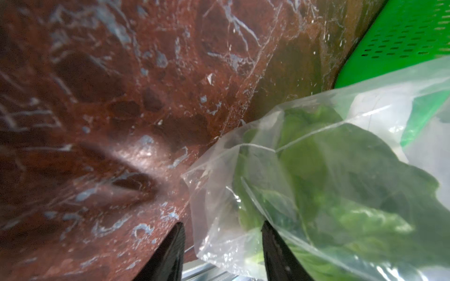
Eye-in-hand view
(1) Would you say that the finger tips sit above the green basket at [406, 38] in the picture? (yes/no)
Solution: No.
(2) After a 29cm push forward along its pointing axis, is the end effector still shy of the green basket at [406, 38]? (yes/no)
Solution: No.
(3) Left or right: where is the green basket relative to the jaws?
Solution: Right.
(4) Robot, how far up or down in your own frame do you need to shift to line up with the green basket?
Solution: Up by 10.3cm.
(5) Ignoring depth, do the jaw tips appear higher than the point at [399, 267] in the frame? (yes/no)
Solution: Yes.
